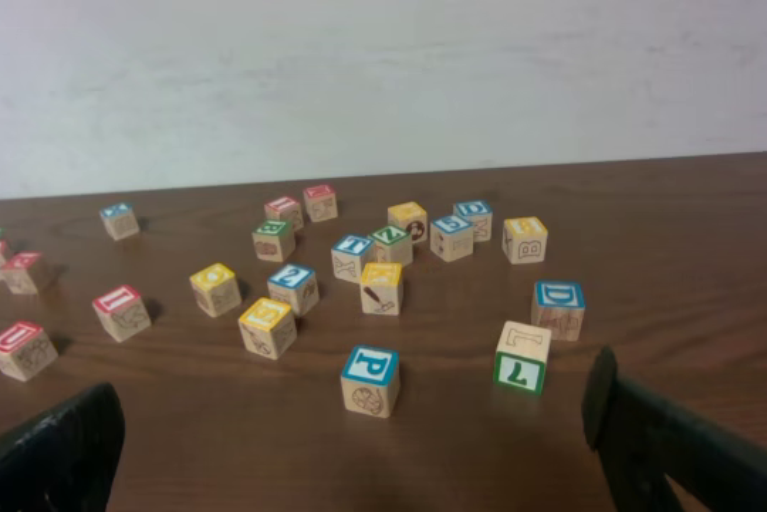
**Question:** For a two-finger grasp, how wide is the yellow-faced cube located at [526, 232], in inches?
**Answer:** Probably around 1.4 in.

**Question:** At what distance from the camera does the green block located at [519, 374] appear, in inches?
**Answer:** It's about 11.6 in away.

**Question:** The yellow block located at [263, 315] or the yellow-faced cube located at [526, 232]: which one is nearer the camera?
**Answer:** The yellow block is closest.

